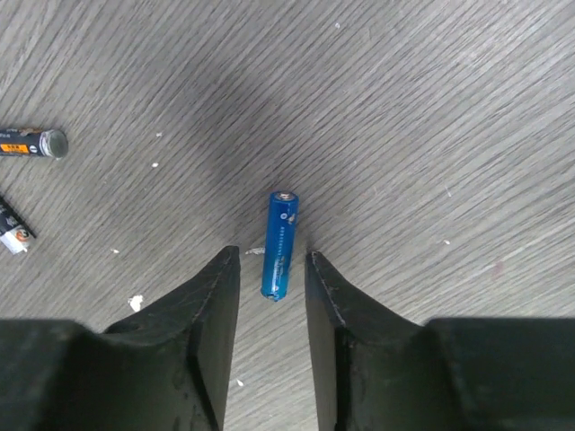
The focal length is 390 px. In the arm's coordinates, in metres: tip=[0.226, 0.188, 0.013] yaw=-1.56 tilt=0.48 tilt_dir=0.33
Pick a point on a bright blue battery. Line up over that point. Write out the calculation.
Bright blue battery: pixel (284, 201)
Going straight down, the gripper lands at: (271, 260)
Offset right in the image ≈ 0.005 m
Offset up in the image ≈ 0.026 m
Image right, in the arm's axes = (cos(yaw), sin(yaw)) = (cos(-1.56), sin(-1.56)) = (0.011, -1.000)
Image up, in the arm's axes = (-sin(yaw), cos(yaw)) = (1.000, 0.011)
Move = offset right · image right + offset up · image up = 0.005 · (0.011, -1.000) + 0.026 · (1.000, 0.011) = (0.026, -0.005) m
Goal = tip + move = (0.226, 0.188) + (0.026, -0.005) = (0.252, 0.183) m
Length of the move = √(0.026² + (-0.005)²) = 0.026 m
Lined up before moving (within 0.02 m)? 0.026 ≥ 0.02, so no
